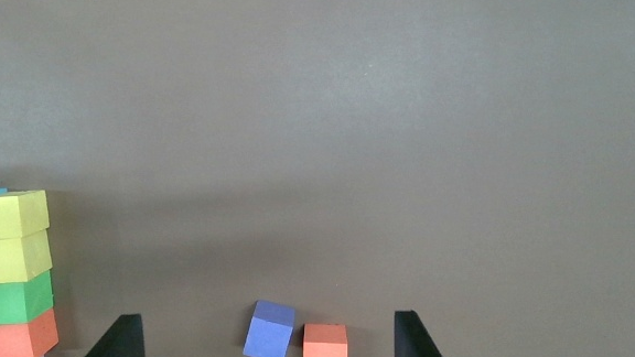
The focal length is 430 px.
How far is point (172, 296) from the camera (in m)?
0.65
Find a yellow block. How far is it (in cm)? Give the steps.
Location: (12, 215)
Endpoints: (10, 192), (16, 236)
Size in the image = √((16 − 10)² + (236 − 192)²) = 44 px
Real size ≈ 6.3 cm
Depth = focal length × real size / size in the image = 430 × 6.3 / 44 = 61.6 cm
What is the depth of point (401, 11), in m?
0.61
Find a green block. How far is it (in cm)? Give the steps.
Location: (14, 303)
Endpoints: (15, 282), (24, 322)
Size in the image = √((24 − 15)² + (322 − 282)²) = 41 px
Real size ≈ 5.8 cm
Depth = focal length × real size / size in the image = 430 × 5.8 / 41 = 60.8 cm
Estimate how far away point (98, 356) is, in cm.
12.1
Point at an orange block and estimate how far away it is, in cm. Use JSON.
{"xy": [14, 343], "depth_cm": 60.1}
